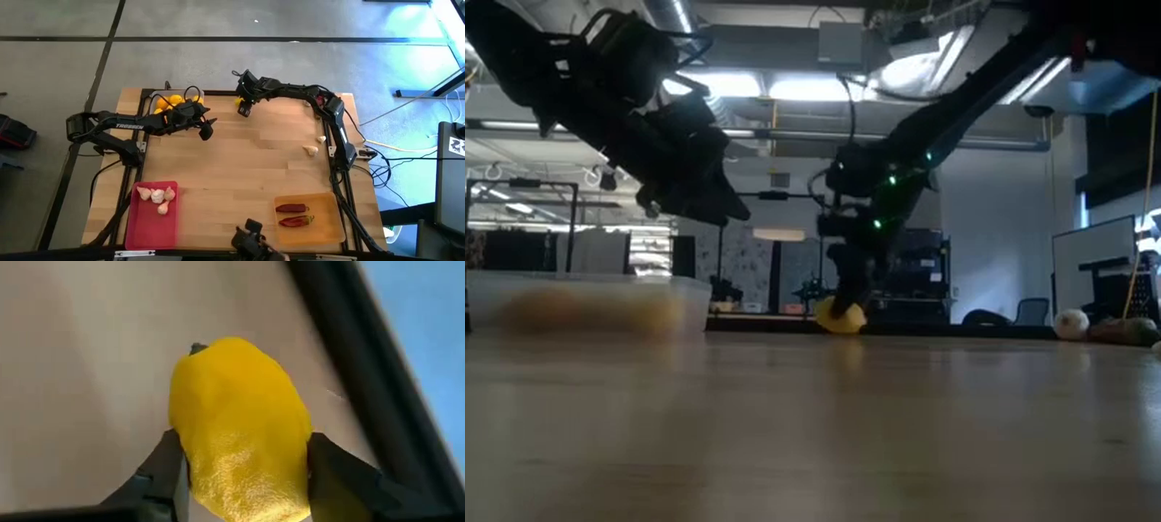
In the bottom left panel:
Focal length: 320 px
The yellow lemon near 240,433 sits 94 millimetres from the camera.
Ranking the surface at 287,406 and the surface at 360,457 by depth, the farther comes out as the surface at 360,457.
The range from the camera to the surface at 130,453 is 130 millimetres.
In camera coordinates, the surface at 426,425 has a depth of 132 millimetres.
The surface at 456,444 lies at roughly 146 millimetres from the camera.
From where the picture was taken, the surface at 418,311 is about 155 millimetres away.
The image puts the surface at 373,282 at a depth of 150 millimetres.
